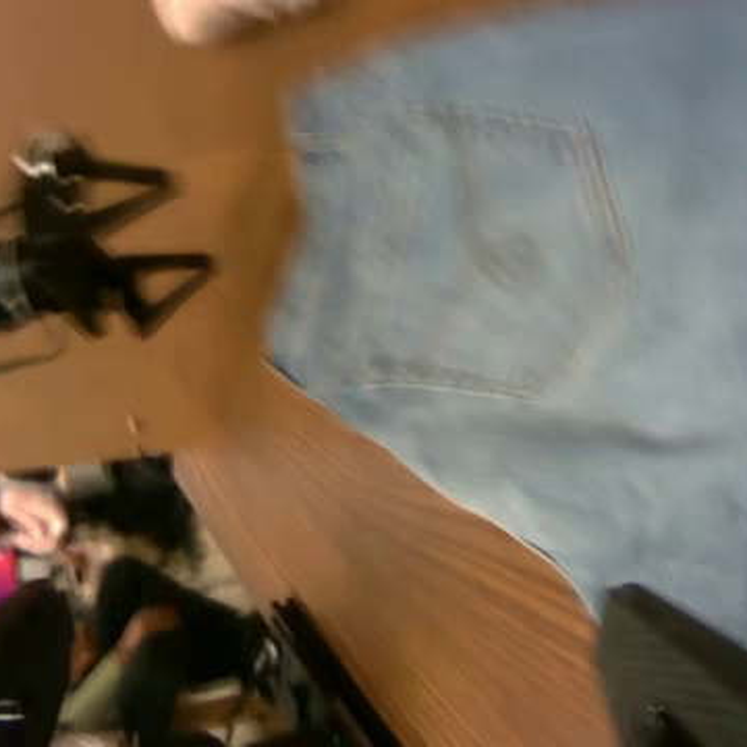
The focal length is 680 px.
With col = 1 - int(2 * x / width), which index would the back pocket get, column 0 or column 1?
Column 0
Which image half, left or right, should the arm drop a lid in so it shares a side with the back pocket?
Right
